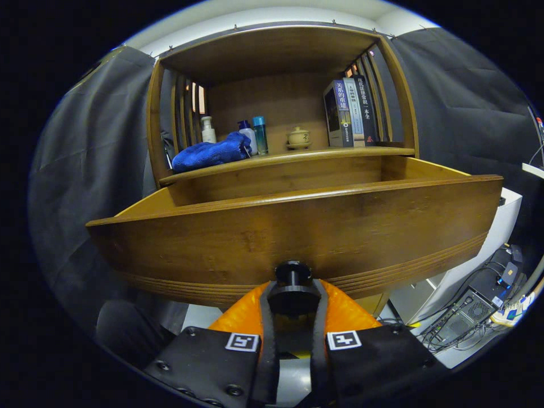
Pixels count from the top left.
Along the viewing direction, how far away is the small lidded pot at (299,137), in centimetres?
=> 56.7 cm
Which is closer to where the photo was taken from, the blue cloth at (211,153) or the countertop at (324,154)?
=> The countertop
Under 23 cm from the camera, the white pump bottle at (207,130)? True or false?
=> False
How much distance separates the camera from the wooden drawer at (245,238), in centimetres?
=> 15.4 cm
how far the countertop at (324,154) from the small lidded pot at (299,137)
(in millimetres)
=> 293 mm
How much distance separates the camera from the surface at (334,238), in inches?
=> 5.8 in
